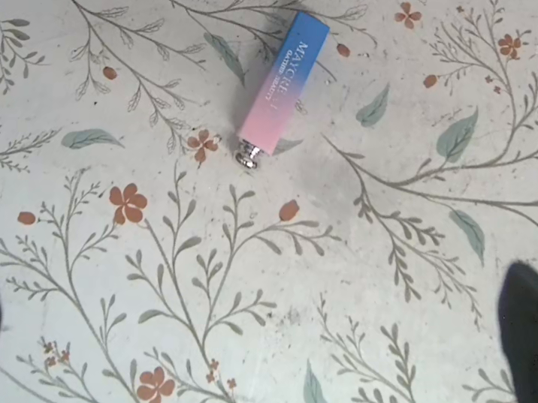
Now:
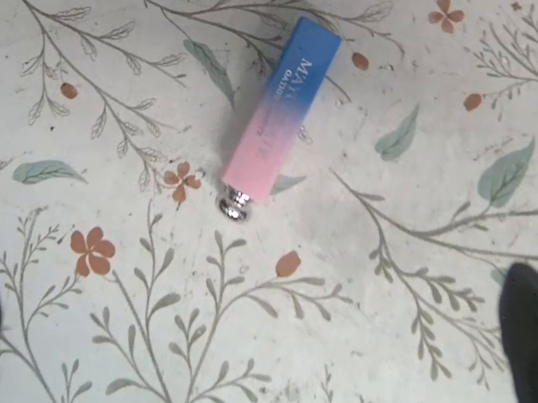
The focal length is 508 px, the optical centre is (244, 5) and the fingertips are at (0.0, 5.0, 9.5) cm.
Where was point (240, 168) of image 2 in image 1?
[249, 133]
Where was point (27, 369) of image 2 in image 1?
[70, 304]
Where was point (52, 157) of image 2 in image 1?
[95, 127]
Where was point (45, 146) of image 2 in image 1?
[89, 118]
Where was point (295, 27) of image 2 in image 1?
[292, 22]
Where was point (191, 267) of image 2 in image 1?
[210, 214]
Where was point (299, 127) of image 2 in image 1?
[296, 101]
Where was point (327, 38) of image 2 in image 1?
[319, 29]
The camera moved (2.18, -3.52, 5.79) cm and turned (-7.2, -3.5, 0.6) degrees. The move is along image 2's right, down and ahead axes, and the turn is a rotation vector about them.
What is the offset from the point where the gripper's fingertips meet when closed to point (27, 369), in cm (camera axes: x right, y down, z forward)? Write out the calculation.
Same point in image 1: (70, 304)
Lens distortion: small
Corrected for the turn = (70, 304) rotated by (7.2, 3.5, -0.6) degrees = (116, 221)
Parallax in y = 221 - 369 = -148 px
Pixels from centre = 221 - 5 = 216 px
Depth = (focal length × move down - pixels from centre × move ahead) / parallax = (508 × (-3.52) - 216 × 5.79) / (-148) = (-1788.16 - 1250.64) / (-148) = -3038.8 / (-148) = 20.5 cm
Right of the camera ≈ -8.8 cm
Down from the camera ≈ 13.8 cm
From the fingertips = (right, down, depth) - fingertips = (-8.8, 13.8, 20.5) - (0.0, 5.0, 9.5) = (-8.8, 8.8, 11.0) cm
Between the fingers? no
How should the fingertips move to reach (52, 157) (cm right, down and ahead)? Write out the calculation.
Same point in image 1: (95, 127)
Lens distortion: small
Corrected for the turn = (95, 127) rotated by (7.2, 3.5, -0.6) degrees = (132, 61)
Parallax in y = 61 - 157 = -96 px
Pixels from centre = 61 - 5 = 56 px
Depth = (focal length × move down - pixels from centre × move ahead) / parallax = (508 × (-3.52) - 56 × 5.79) / (-96) = (-1788.16 - 324.24) / (-96) = -2112.4 / (-96) = 22.0 cm
Right of the camera ≈ -8.3 cm
Down from the camera ≈ 6.2 cm
From the fingertips = (right, down, depth) - fingertips = (-8.3, 6.2, 22.0) - (0.0, 5.0, 9.5) = (-8.3, 1.2, 12.5) cm
Between the fingers? no
